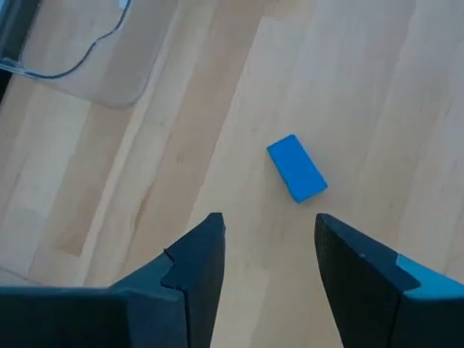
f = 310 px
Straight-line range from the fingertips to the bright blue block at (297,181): 0.187m.
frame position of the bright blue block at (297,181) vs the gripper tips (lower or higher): Higher.
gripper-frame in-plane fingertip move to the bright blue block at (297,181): 0.042m to the right, then 0.048m down.
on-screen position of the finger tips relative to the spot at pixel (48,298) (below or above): Above.
